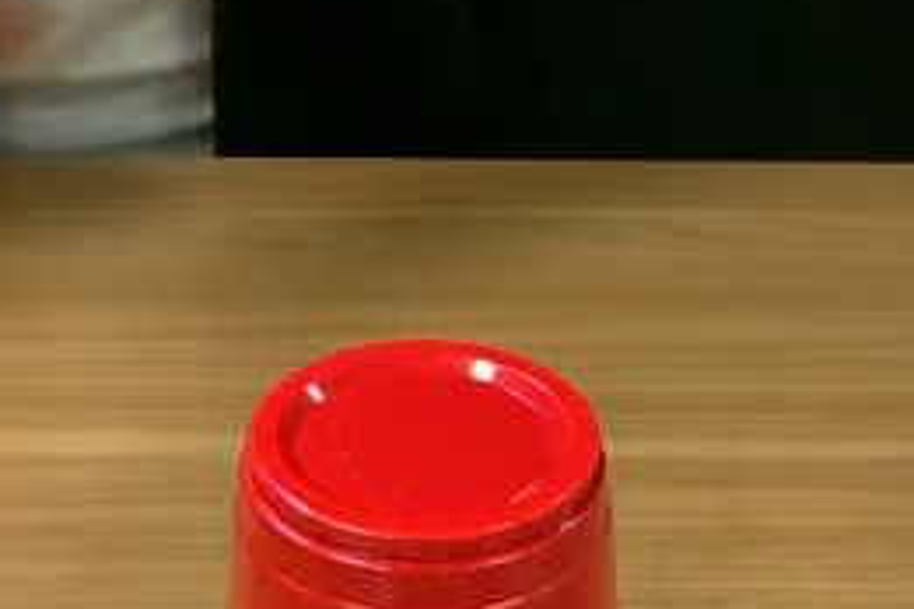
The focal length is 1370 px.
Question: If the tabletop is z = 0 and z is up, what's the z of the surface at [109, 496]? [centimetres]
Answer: Measured up from the tabletop, the surface at [109, 496] is at 0.0 centimeters.

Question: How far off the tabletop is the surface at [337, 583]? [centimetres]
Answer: Measured up from the tabletop, the surface at [337, 583] is at 10.5 centimeters.

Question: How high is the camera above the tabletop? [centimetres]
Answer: The lens's height over the tabletop is 24.6 centimeters.

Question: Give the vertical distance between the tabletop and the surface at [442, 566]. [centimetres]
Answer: Relative to the tabletop, the height of the surface at [442, 566] is 10.9 centimeters.

